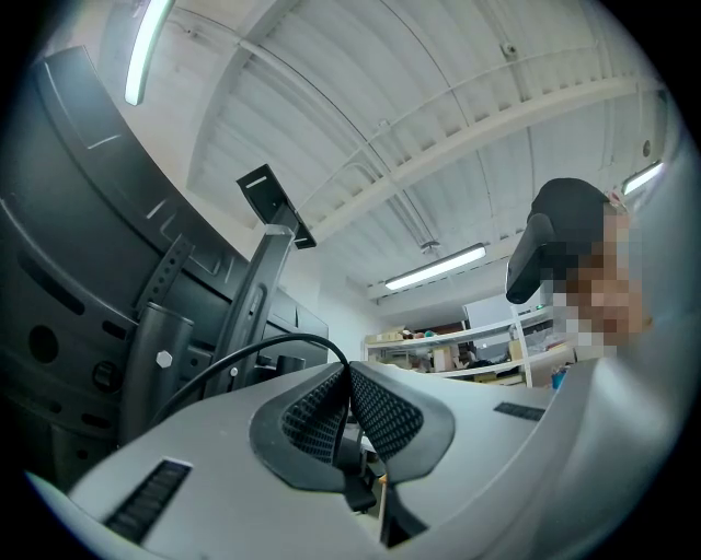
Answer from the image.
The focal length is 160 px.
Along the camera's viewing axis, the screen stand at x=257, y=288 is 0.26 m out.
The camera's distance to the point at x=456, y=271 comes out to 2.51 m.
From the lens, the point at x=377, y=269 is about 2.64 m away.
